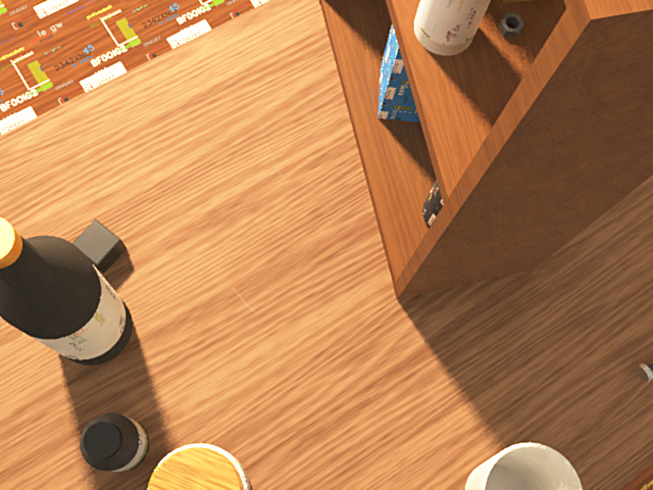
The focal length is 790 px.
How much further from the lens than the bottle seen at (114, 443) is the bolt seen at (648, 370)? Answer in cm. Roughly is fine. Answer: 13
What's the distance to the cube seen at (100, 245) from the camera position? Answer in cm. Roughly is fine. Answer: 78
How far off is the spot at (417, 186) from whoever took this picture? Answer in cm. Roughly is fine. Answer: 84
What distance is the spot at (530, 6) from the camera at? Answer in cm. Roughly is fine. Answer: 61
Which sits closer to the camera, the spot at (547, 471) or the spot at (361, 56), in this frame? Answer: spot at (547, 471)
